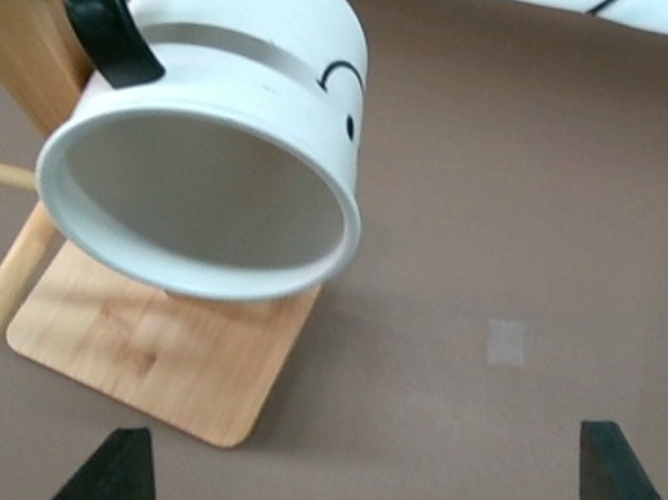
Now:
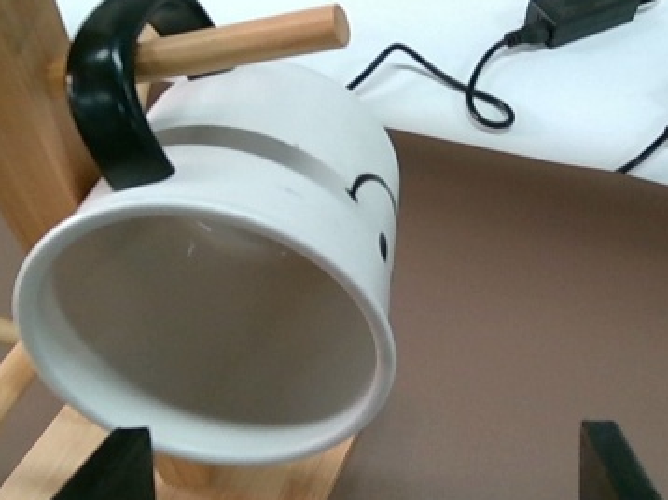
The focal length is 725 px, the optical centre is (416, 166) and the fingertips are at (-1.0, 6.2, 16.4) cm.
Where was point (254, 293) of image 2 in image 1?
[239, 169]
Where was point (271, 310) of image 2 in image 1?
[255, 175]
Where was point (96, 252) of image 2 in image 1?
[103, 141]
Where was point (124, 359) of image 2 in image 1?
[132, 218]
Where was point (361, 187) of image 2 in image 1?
[330, 76]
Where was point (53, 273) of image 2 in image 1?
[68, 157]
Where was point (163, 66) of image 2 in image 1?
out of view
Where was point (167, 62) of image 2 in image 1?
out of view
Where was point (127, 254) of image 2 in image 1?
[130, 142]
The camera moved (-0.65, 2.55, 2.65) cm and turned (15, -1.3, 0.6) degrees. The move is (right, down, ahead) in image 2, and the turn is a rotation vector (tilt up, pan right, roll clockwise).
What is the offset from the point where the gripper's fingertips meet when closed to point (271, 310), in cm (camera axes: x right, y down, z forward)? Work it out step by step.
In image 1: (255, 175)
Lens distortion: small
With the camera's turn undone = (255, 175) rotated by (-15, 1.3, -0.6) degrees = (267, 371)
Disparity in y = 371 - 310 = 61 px
Pixels from centre = 371 - 166 = 205 px
Depth = (focal length × move down - pixels from centre × move ahead) / disparity = (725 × 2.55 - 205 × 2.65) / 61 = (1848.75 - 543.25) / 61 = 1305.5 / 61 = 21.4 cm
Right of the camera = (x - centre x) × depth / focal length = (271 - 416) × 21.4 / 725 = -4.3 cm
Down from the camera = (y - centre y) × depth / focal length = (310 - 166) × 21.4 / 725 = 4.3 cm
From the fingertips = (right, down, depth) - fingertips = (-4.3, 4.3, 21.4) - (-1.0, 6.2, 16.4) = (-3.3, -1.9, 5.0) cm
Would the fingertips close on that exact spot? no
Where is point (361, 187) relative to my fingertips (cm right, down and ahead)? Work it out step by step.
In image 1: (330, 76)
Lens distortion: small
With the camera's turn undone = (330, 76) rotated by (-15, 1.3, -0.6) degrees = (347, 268)
Disparity in y = 268 - 187 = 81 px
Pixels from centre = 268 - 166 = 102 px
Depth = (focal length × move down - pixels from centre × move ahead) / disparity = (725 × 2.55 - 102 × 2.65) / 81 = (1848.75 - 270.3) / 81 = 1578.45 / 81 = 19.5 cm
Right of the camera = (x - centre x) × depth / focal length = (361 - 416) × 19.5 / 725 = -1.5 cm
Down from the camera = (y - centre y) × depth / focal length = (187 - 166) × 19.5 / 725 = 0.6 cm
From the fingertips = (right, down, depth) - fingertips = (-1.5, 0.6, 19.5) - (-1.0, 6.2, 16.4) = (-0.5, -5.6, 3.1) cm
Would the fingertips close on that exact spot? no
